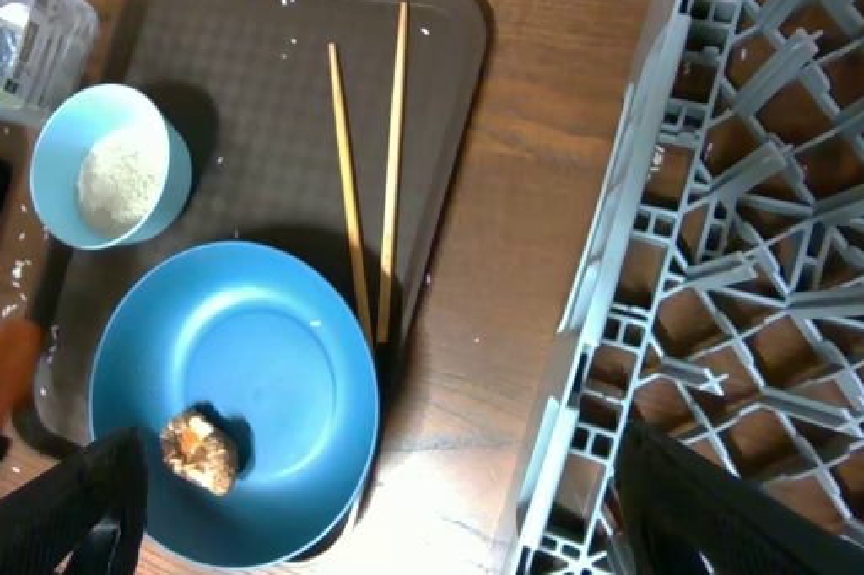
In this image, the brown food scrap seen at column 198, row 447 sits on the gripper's left.
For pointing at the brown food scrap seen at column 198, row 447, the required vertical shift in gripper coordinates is down.
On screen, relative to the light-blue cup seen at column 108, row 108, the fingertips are lower.
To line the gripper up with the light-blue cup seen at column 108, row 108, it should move 0.212 m left and 0.011 m up.
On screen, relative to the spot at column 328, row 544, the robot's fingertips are higher.
